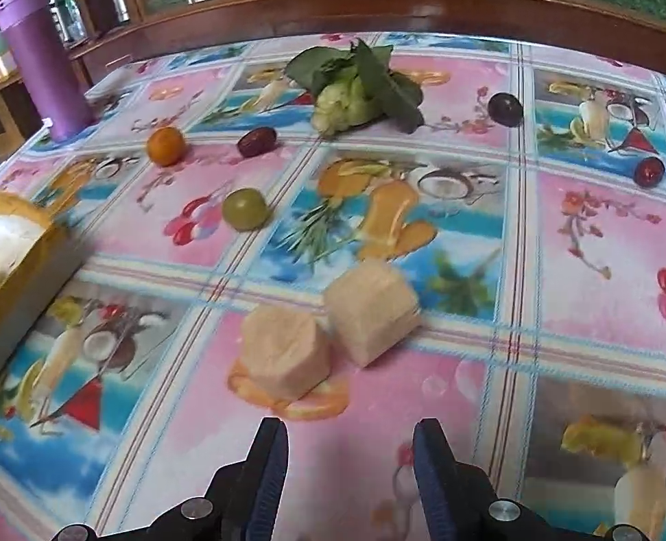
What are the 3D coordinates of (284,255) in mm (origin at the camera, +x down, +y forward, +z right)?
(-8, 222, -26)

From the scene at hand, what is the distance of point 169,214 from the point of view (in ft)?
0.873

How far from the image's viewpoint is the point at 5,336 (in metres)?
0.196

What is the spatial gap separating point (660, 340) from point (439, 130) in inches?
8.17

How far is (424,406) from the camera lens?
0.509ft

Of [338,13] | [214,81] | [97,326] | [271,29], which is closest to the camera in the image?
[97,326]

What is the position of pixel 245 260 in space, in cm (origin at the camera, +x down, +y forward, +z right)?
(-0.6, 22.3, -4.7)

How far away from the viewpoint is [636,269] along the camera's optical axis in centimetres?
18.5

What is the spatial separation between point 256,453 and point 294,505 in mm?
57

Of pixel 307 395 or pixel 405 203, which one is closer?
pixel 307 395

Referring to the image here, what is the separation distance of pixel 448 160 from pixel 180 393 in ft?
0.695

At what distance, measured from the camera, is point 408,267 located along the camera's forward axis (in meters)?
0.205

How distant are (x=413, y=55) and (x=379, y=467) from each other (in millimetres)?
356

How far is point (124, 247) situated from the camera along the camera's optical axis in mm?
251

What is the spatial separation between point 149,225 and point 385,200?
0.503ft

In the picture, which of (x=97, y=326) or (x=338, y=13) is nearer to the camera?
(x=97, y=326)

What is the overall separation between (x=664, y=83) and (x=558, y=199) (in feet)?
0.775

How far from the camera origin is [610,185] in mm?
234

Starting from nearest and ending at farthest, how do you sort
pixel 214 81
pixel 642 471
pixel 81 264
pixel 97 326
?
pixel 642 471
pixel 97 326
pixel 81 264
pixel 214 81

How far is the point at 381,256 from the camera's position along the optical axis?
0.697 feet

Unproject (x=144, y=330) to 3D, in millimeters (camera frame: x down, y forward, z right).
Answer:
(29, 201, -98)

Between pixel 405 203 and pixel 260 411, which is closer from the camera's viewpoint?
pixel 260 411

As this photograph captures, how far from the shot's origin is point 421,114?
0.301 metres
